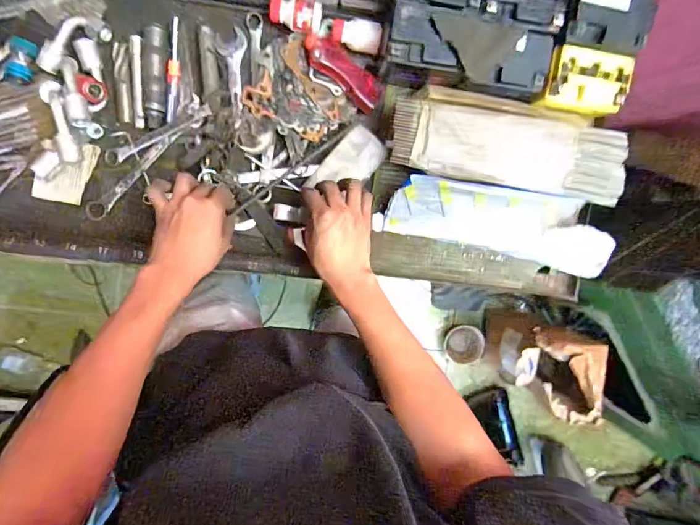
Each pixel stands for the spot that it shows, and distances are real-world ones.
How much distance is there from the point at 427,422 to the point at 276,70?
475 mm

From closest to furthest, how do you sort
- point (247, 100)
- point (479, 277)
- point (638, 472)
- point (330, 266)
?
point (330, 266), point (247, 100), point (479, 277), point (638, 472)

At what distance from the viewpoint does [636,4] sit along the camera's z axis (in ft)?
1.595

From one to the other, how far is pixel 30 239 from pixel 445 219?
0.591 meters

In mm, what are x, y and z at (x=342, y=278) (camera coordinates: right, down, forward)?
(-8, 19, 456)

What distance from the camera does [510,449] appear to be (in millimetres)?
1372

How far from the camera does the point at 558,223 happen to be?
1.928 feet

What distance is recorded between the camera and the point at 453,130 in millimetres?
516

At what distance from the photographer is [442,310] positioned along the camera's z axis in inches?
53.61

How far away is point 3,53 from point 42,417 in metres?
0.481

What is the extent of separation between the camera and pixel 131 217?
0.547 metres

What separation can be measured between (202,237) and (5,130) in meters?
0.339

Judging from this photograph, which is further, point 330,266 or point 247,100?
point 247,100

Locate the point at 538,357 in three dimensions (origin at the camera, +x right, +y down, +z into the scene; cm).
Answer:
(50.3, 25.4, 102.5)

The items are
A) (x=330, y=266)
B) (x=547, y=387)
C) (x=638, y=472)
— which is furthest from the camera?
(x=638, y=472)

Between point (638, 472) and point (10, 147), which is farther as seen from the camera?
point (638, 472)

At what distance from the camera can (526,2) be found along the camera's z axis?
0.483 m

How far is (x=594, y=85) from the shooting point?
0.520 m

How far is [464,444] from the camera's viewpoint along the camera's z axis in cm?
35.2

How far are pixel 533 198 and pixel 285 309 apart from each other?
91.3 cm

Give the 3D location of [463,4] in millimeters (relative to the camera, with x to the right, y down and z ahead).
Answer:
(140, -317, 471)

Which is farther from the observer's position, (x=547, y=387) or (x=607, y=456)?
(x=607, y=456)

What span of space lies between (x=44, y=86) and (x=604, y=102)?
29.18 inches
